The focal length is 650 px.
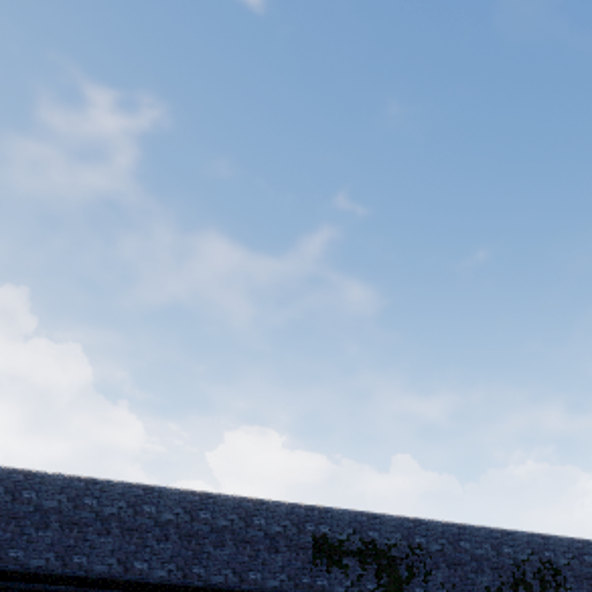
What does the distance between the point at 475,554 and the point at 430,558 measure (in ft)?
5.03

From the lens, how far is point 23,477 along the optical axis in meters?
16.5

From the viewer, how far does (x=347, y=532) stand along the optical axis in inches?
706

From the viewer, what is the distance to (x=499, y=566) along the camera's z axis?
18608 mm

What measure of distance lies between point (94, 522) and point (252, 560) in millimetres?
4293

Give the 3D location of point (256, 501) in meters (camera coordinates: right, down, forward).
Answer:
(-1.11, 5.91, 17.72)

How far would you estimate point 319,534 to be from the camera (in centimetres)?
1770

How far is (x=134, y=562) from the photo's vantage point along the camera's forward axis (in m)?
16.1

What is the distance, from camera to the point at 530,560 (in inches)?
746

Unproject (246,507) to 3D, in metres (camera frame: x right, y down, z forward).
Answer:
(-1.38, 6.03, 17.55)

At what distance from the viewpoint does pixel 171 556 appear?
16.4m

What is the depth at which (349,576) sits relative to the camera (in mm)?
17298

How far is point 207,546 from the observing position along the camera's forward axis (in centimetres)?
1676

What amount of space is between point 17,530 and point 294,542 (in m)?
7.21

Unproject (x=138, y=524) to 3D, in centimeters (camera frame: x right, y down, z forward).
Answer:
(-415, 612, 1661)
